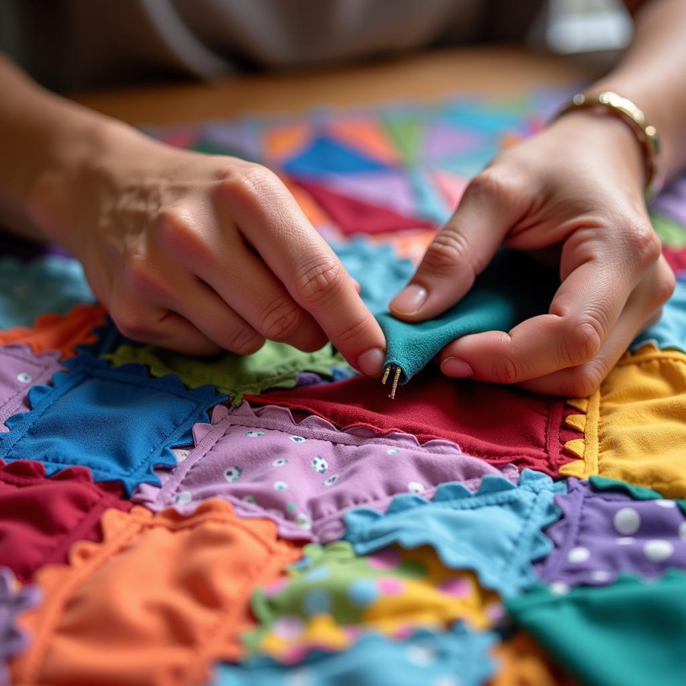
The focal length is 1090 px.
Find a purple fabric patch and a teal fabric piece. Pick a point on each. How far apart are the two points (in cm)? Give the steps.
Purple fabric patch: at (308, 470), depth ≈ 40.2 cm
Teal fabric piece: at (470, 526), depth ≈ 37.0 cm
Offset in the image plane ≈ 5.8 cm
Depth offset = 40.2 − 37.0 = 3.2 cm
Distance = √(offset in the image plane² + depth offset²) = √(5.8² + 3.2²) = 6.6 cm
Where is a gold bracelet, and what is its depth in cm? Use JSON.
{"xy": [635, 126], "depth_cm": 51.7}
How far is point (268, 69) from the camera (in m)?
0.768
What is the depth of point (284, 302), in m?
0.430
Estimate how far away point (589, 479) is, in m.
0.395
